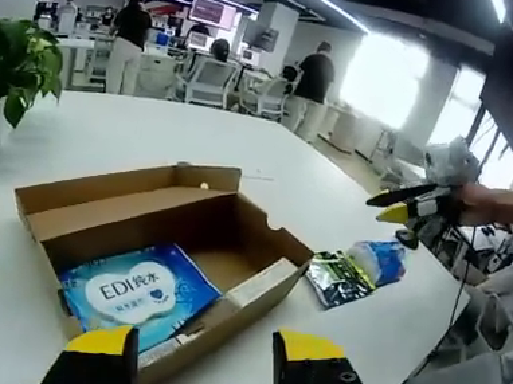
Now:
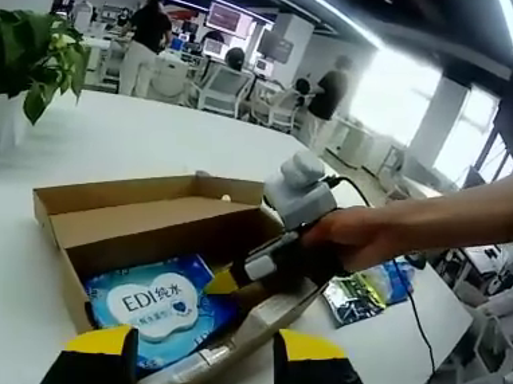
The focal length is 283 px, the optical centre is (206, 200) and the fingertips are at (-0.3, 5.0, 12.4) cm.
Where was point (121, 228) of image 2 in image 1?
[97, 220]
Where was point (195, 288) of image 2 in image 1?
[172, 275]
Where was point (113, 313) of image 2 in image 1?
[91, 302]
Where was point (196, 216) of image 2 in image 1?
[172, 204]
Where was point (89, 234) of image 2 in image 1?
[65, 227]
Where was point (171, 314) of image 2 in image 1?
[148, 301]
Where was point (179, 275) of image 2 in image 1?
[156, 264]
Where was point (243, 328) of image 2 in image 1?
[219, 311]
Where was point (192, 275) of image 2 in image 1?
[170, 263]
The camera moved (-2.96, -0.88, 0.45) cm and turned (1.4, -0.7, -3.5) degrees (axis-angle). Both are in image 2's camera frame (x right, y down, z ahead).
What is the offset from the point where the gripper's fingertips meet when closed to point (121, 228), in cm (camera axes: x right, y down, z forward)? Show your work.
In image 1: (97, 220)
Lens distortion: too large to triangulate
Depth: about 30.1 cm
Right of the camera: about -9.4 cm
Down from the camera: about 3.1 cm
Offset = (right, down, depth) - fingertips = (-9.4, 3.1, 30.1) - (-0.3, 5.0, 12.4) = (-9.1, -1.9, 17.7) cm
Would closing now pinch that exact spot? no
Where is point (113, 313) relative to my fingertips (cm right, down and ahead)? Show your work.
In image 1: (91, 302)
Lens distortion: too large to triangulate
Depth: about 25.3 cm
Right of the camera: about -9.2 cm
Down from the camera: about 11.1 cm
Offset = (right, down, depth) - fingertips = (-9.2, 11.1, 25.3) - (-0.3, 5.0, 12.4) = (-8.9, 6.1, 12.9) cm
Would closing now pinch that exact spot? no
